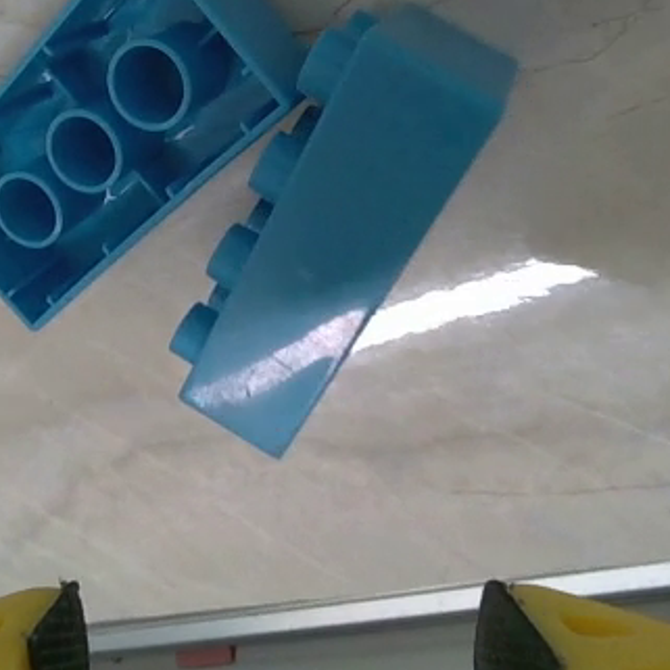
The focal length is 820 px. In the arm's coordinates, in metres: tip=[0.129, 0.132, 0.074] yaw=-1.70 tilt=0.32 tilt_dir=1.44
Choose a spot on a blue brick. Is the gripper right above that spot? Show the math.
Blue brick: at (78, 115)
Going straight down, the gripper lands at: (390, 355)
Error right in the picture ≈ -0.045 m
Error up in the picture ≈ 0.046 m
Picture right, in the arm's axes = (cos(yaw), sin(yaw)) = (cos(-1.70), sin(-1.70)) = (-0.129, -0.992)
Picture up, in the arm's axes = (-sin(yaw), cos(yaw)) = (0.992, -0.129)
Move = error right · picture right + error up · picture up = -0.045 · (-0.129, -0.992) + 0.046 · (0.992, -0.129) = (0.051, 0.039) m
Target = tip + move = (0.129, 0.132) + (0.051, 0.039) = (0.180, 0.171) m
Length of the move = √(0.051² + 0.039²) = 0.064 m
Lined up (within 0.02 m)? 0.064 ≥ 0.02, so no
